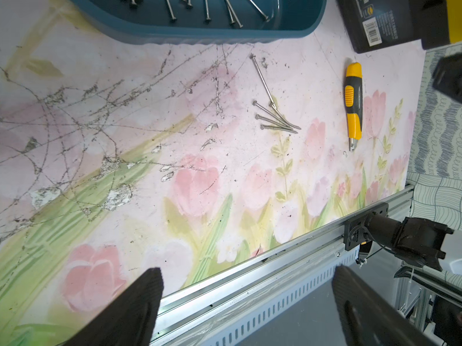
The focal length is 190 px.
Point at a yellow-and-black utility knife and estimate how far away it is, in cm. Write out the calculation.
Pixel: (354, 76)
Edge pixels: (352, 63), (354, 149)
Apparent span = sqrt((354 - 352)^2 + (149 - 63)^2) = 86 px
Physical span ≈ 15.5 cm
Distance from the camera = focal length * physical span / apparent span = 190 * 15.5 / 86 = 34.2 cm
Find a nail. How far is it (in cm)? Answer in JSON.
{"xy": [263, 126], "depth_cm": 27.3}
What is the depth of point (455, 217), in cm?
58.7
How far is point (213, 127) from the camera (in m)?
0.236
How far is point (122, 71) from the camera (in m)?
0.179
